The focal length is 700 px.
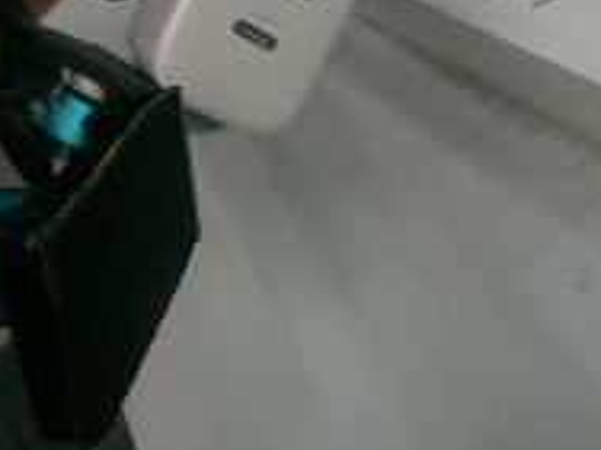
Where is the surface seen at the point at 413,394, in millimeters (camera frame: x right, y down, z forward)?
(28, 41, 171)

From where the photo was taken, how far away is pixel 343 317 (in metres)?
0.19

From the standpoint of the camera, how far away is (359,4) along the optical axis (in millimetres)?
251

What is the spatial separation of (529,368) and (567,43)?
8.0 centimetres

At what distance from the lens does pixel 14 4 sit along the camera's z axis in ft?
0.52

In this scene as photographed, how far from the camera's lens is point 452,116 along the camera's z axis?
0.690 ft

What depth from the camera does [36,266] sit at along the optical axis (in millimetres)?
74

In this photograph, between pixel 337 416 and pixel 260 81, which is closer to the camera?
pixel 260 81

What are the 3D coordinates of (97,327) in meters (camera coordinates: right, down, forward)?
(-0.023, 0.011, 0.084)

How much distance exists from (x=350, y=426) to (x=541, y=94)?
0.10 metres

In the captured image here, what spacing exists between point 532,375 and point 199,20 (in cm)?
10.6

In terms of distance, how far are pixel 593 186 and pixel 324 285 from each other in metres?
0.08

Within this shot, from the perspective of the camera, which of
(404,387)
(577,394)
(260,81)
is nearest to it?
(260,81)

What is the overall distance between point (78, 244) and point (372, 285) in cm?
12.4

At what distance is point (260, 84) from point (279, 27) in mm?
11

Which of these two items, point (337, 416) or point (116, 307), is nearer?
point (116, 307)

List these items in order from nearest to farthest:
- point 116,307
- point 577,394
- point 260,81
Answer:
point 116,307, point 260,81, point 577,394

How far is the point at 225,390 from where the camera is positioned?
20.3 centimetres

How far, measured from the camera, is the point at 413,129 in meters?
0.22

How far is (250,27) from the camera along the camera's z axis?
0.409 feet

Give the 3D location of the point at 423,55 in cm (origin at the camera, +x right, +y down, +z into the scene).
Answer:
(4.2, -5.8, 23.1)

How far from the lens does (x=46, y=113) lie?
0.15 m
